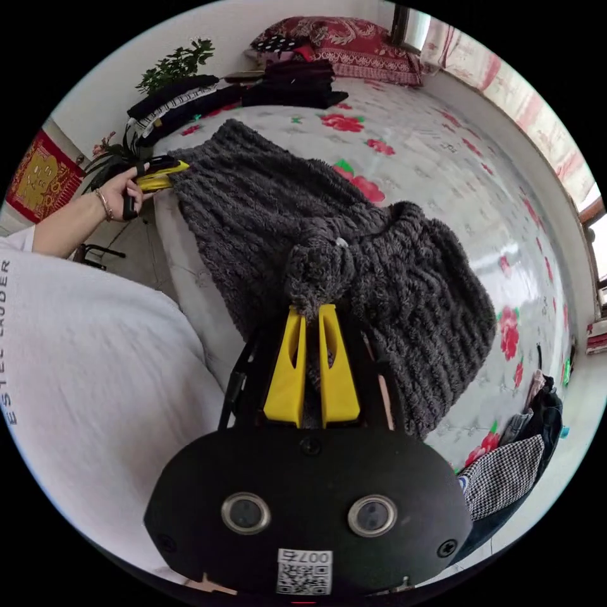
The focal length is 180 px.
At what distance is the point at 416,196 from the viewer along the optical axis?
26.4 centimetres

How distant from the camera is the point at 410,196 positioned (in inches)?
10.42

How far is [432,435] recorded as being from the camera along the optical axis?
19.1cm

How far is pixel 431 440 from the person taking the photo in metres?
0.190

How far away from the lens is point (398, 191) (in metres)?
0.270

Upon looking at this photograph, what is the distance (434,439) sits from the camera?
18.9cm

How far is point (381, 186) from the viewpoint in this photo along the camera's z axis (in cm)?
27.3
